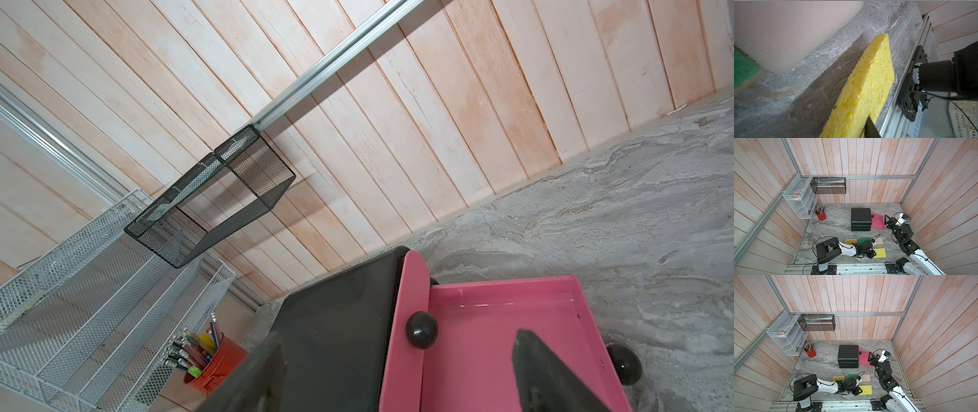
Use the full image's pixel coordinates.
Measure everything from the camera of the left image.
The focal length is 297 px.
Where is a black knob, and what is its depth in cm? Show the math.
Pixel: (422, 329)
Endpoints: (409, 342), (433, 318)
Size in the image = √((433 − 409)² + (342 − 318)²) = 34 px
True size ≈ 3.1 cm
Distance = focal length × true size ÷ size in the image = 297 × 3.1 ÷ 34 = 27.1 cm
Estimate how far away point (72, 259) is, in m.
0.564
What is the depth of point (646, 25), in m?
0.450
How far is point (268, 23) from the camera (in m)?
0.538
